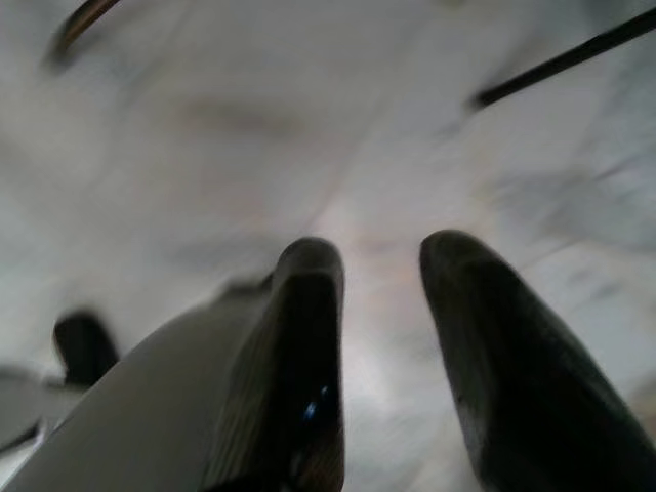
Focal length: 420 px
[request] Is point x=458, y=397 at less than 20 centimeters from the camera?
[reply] Yep
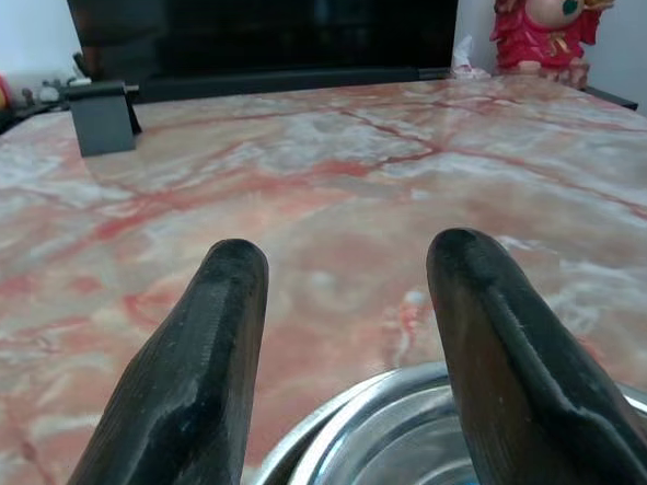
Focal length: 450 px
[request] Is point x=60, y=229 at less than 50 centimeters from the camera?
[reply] Yep
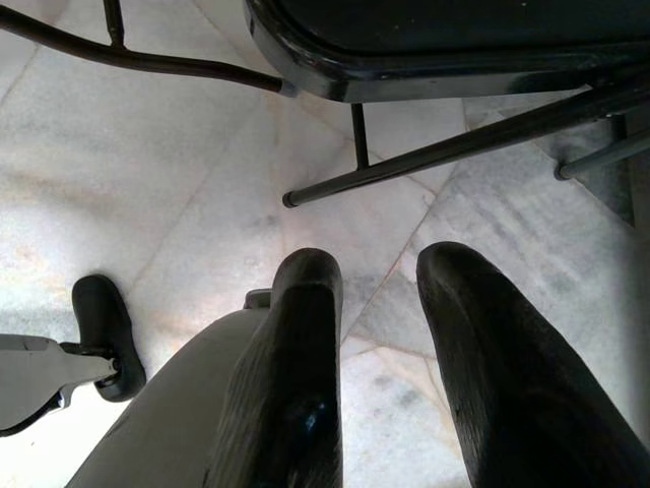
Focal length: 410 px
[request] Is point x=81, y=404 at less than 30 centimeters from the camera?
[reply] Nope
